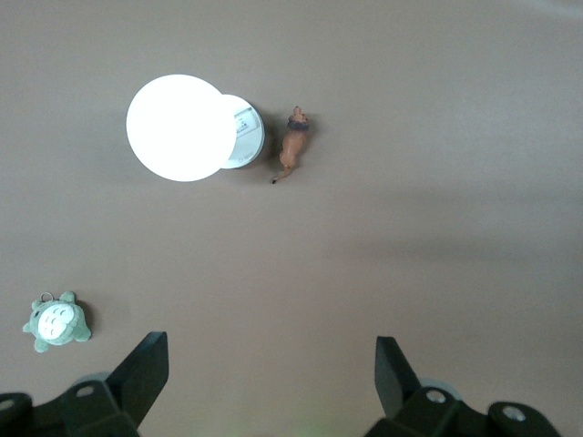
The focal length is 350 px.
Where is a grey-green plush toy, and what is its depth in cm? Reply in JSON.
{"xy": [55, 320], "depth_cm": 61.4}
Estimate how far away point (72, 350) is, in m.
0.689
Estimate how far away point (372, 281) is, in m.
0.645
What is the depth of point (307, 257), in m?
0.640
